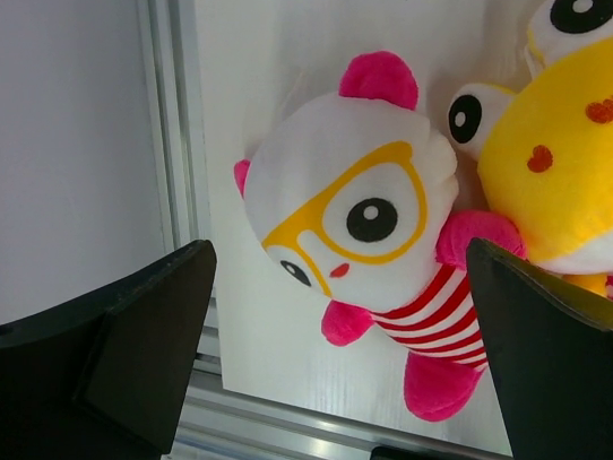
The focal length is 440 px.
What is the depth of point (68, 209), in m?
0.30
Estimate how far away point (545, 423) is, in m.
0.09
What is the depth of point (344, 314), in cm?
24.7
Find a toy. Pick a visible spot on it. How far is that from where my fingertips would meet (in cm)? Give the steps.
Where the fingertips would meet: at (338, 250), depth ≈ 14.9 cm
Toy: at (348, 188), depth ≈ 19.0 cm
Ahead = object depth − fingertip depth = 19.0 − 14.9 = 4.1 cm
Right of the fingertips ≈ 0.5 cm
Down from the fingertips ≈ -2.2 cm
Straight-line distance = √(ahead² + right² + down²) = √(4.1² + 0.5² + (-2.2)²) = 4.7 cm
